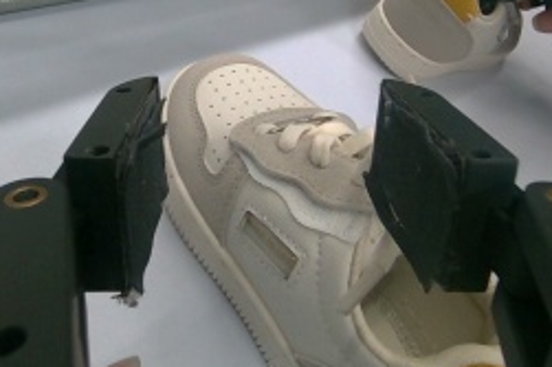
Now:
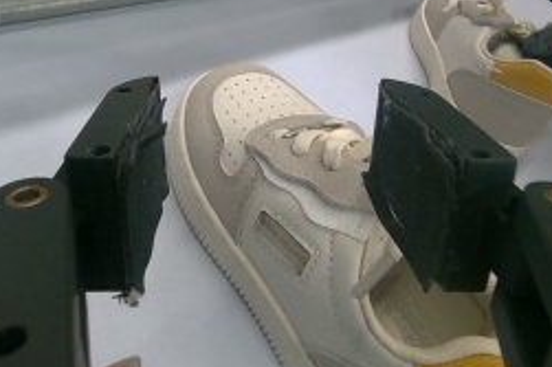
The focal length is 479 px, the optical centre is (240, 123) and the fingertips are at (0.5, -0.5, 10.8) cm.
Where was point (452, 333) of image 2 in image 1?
[448, 339]
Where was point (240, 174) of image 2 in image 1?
[225, 172]
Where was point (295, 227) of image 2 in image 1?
[282, 228]
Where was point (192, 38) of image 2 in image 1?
[178, 28]
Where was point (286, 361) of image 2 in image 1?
out of view
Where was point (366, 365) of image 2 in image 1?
out of view
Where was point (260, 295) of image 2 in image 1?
[247, 299]
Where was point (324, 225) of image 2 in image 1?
[312, 226]
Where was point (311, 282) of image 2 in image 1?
[298, 287]
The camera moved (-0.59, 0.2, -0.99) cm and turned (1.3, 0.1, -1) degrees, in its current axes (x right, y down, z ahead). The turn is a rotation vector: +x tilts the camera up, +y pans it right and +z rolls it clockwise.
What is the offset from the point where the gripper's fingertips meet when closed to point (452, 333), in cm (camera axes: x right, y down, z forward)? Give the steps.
Match in image 1: (448, 339)
Lens distortion: small
Without the rotation = (448, 339) rotated by (-1.3, -0.1, 1) degrees = (445, 356)
Disparity in y = 356 - 333 = 23 px
Pixels from centre = 356 - 123 = 233 px
Depth = (focal length * move down - pixels from centre * move ahead) / disparity = (479 * 0.2 - 233 * (-0.99)) / 23 = (95.8 - (-230.67)) / 23 = 326.47 / 23 = 14.2 cm
Right of the camera = (x - centre x) * depth / focal length = (452 - 240) * 14.2 / 479 = 6.3 cm
Down from the camera = (y - centre y) * depth / focal length = (333 - 123) * 14.2 / 479 = 6.2 cm
From the fingertips = (right, down, depth) - fingertips = (6.3, 6.2, 14.2) - (0.5, -0.5, 10.8) = (5.8, 6.7, 3.4) cm
Between the fingers? no
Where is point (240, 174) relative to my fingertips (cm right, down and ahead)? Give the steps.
Match in image 1: (225, 172)
Lens distortion: small
Without the rotation = (225, 172) rotated by (-1.3, -0.1, 1) degrees = (223, 183)
Disparity in x = 223 - 240 = -17 px
Pixels from centre = 223 - 240 = -17 px
Depth = (focal length * move right - pixels from centre * move ahead) / disparity = (479 * (-0.59) - (-17) * (-0.99)) / (-17) = (-282.61 - 16.83) / (-17) = -299.44 / (-17) = 17.6 cm
Right of the camera = (x - centre x) * depth / focal length = (240 - 240) * 17.6 / 479 = 0.0 cm
Down from the camera = (y - centre y) * depth / focal length = (174 - 123) * 17.6 / 479 = 1.9 cm
From the fingertips = (right, down, depth) - fingertips = (0.0, 1.9, 17.6) - (0.5, -0.5, 10.8) = (-0.5, 2.4, 6.8) cm
Between the fingers? no
